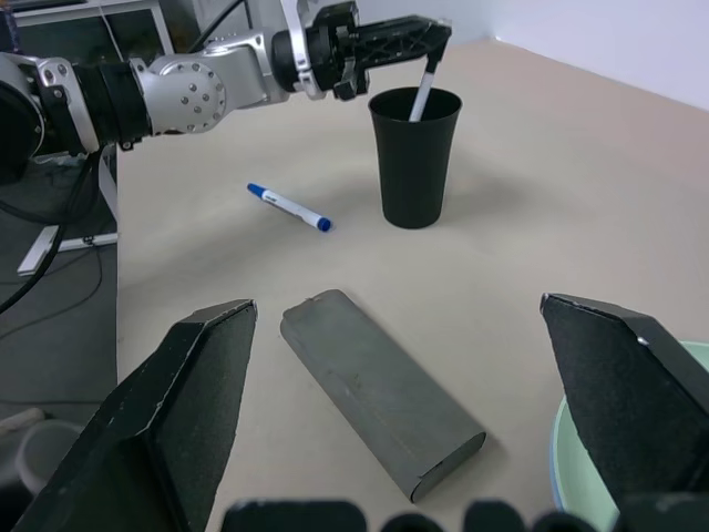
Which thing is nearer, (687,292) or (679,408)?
(679,408)

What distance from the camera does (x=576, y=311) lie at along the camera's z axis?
8.8 cm

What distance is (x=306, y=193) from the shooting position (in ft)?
1.511

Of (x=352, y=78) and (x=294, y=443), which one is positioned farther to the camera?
(x=352, y=78)

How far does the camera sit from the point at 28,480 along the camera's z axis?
0.307 metres

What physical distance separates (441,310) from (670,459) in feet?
0.867

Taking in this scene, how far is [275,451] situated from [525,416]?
14.9cm

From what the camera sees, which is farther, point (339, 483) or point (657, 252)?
point (657, 252)

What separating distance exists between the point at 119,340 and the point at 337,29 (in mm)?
284

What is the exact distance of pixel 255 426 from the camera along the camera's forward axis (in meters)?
0.270

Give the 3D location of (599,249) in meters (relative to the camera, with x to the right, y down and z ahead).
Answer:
(0.211, -0.014, 0.366)

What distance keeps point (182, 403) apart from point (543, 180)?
45.9 centimetres

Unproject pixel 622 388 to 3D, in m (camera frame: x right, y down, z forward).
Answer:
(0.046, 0.021, 0.073)

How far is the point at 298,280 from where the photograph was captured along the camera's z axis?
0.361 metres

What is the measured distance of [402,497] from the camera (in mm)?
229

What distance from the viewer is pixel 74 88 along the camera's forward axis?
28.4 centimetres

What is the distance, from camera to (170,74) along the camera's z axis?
31.1cm

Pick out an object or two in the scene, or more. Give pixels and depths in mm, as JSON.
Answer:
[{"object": "black-capped marker", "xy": [421, 96], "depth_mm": 345}]
